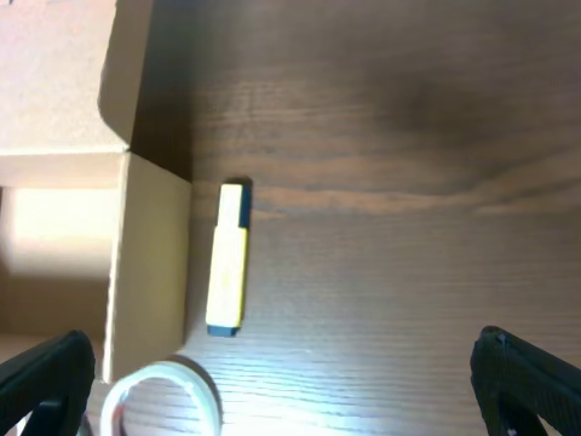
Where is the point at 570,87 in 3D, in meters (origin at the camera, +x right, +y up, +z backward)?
(0.203, 0.094, -0.288)

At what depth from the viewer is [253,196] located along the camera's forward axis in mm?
314

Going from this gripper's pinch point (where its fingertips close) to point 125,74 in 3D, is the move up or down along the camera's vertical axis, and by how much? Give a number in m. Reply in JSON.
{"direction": "up", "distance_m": 0.122}

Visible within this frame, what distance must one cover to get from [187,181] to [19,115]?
0.124 m

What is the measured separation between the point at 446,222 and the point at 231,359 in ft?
0.630

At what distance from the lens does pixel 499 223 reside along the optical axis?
11.22 inches

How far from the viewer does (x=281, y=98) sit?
320 mm

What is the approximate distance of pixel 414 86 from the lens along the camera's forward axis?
305 mm

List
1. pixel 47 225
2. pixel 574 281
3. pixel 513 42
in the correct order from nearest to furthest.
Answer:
pixel 574 281
pixel 513 42
pixel 47 225

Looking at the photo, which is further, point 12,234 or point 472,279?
point 12,234

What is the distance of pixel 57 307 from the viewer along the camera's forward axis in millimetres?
328

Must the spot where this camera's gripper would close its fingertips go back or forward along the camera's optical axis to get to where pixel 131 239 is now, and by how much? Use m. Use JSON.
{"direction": "forward", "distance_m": 0.139}

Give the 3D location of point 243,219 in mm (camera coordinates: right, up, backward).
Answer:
(-36, -1, -305)

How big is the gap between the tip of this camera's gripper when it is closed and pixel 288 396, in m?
0.223

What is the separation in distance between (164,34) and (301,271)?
0.240 meters

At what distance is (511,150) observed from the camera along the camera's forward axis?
0.289m

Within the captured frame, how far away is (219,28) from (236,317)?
0.797ft

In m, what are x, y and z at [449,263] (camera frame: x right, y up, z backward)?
(0.115, -0.033, -0.287)

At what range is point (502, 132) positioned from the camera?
0.291 meters

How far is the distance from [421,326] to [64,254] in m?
0.297

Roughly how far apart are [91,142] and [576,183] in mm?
326

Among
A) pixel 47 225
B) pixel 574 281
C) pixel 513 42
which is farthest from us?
pixel 47 225

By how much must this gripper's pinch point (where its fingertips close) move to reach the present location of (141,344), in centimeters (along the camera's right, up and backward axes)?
(-9.4, -4.8, -15.7)

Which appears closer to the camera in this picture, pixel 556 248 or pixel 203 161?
pixel 556 248

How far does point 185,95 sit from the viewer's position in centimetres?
33.3

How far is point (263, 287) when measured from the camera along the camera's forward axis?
0.305 metres

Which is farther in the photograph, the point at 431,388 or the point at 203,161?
the point at 203,161
